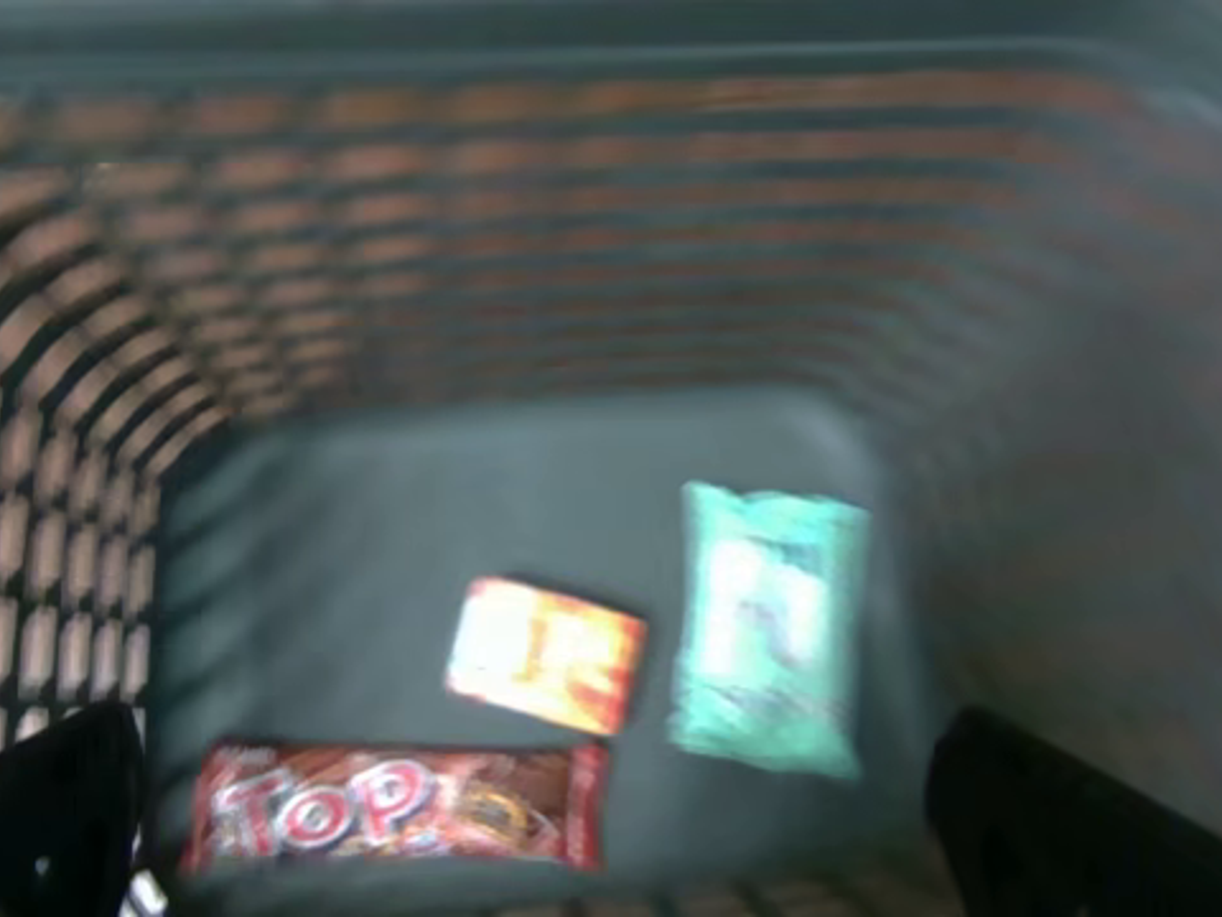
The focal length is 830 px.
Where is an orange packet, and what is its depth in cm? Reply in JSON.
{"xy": [546, 653], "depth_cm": 37.5}
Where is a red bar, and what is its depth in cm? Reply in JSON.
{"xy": [395, 808], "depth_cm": 35.1}
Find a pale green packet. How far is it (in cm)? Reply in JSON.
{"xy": [770, 627], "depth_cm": 38.2}
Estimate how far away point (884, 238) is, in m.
0.314
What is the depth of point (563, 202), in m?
0.282
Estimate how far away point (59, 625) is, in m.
0.307
